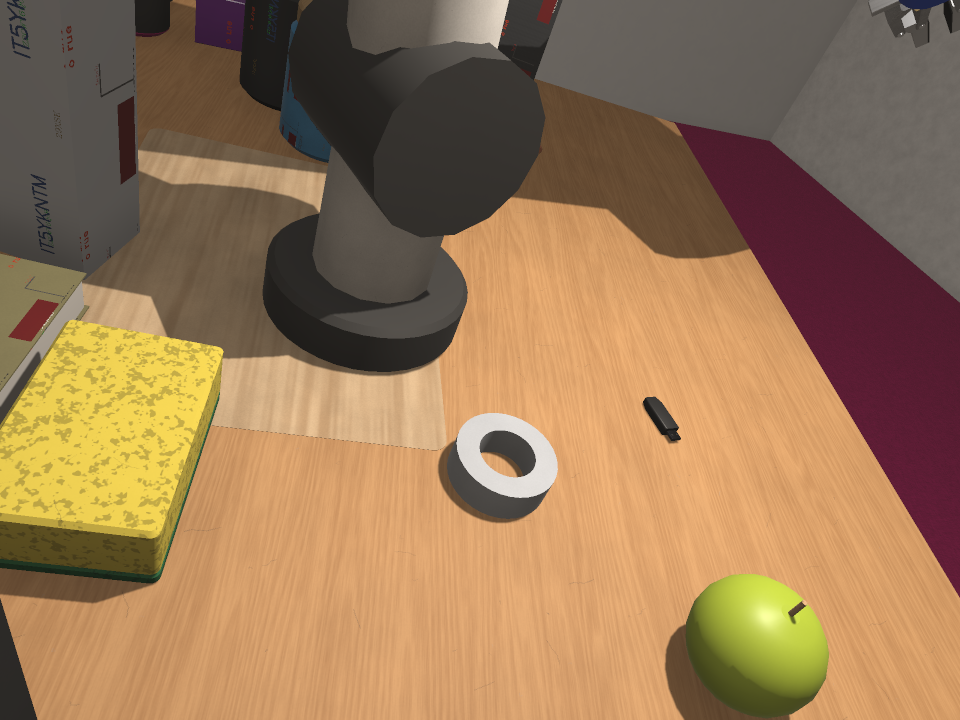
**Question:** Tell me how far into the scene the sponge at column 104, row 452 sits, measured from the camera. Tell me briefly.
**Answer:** I'd say 0.27 meters.

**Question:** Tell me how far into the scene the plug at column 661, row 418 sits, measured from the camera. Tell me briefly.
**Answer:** I'd say 0.44 meters.

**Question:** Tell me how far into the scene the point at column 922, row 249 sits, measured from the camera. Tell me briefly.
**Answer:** I'd say 3.40 meters.

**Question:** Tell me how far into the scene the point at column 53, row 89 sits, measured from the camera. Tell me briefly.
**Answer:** I'd say 0.31 meters.

